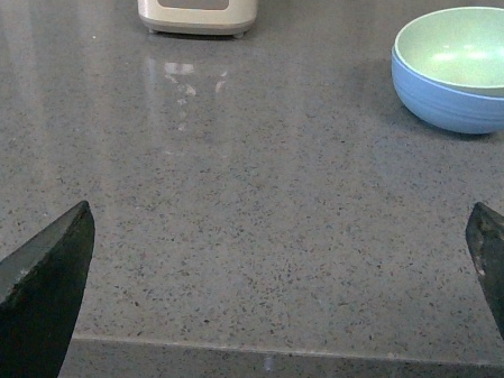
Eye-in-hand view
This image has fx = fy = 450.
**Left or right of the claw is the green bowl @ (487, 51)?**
right

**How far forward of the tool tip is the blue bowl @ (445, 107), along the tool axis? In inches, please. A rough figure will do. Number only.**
10

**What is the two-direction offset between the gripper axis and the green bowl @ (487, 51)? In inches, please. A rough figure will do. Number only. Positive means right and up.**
(9, -3)

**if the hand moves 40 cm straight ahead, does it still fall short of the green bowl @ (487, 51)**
no

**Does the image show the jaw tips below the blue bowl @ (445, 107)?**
yes

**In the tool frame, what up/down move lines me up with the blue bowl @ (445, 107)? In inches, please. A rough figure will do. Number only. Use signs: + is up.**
-4

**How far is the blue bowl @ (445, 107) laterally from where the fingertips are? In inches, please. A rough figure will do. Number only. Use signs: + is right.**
7

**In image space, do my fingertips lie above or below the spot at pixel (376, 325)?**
above

